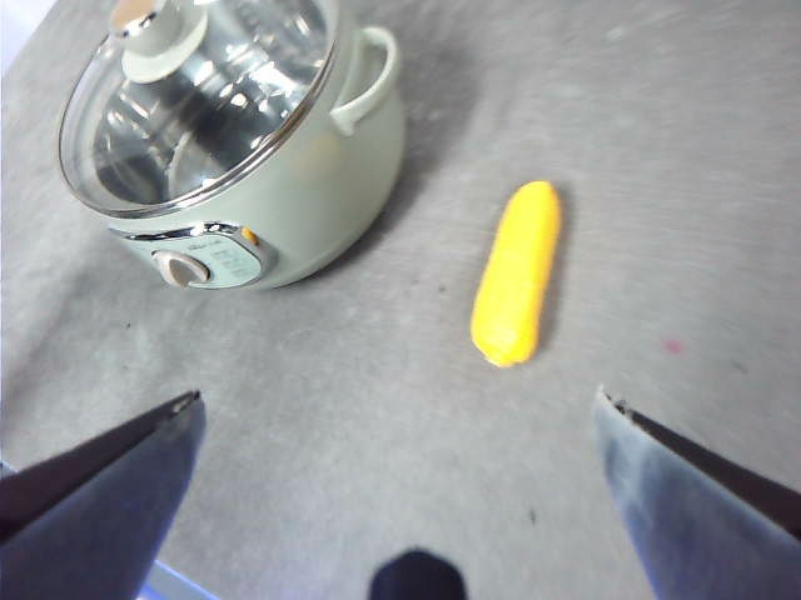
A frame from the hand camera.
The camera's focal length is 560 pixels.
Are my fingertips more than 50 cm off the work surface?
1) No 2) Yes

1)

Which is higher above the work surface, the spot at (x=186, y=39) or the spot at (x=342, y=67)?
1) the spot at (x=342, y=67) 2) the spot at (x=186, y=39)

2)

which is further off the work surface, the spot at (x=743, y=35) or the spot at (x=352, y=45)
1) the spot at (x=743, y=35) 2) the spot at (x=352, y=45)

2)

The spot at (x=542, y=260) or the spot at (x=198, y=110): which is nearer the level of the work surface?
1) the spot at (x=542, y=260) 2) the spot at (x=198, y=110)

1)

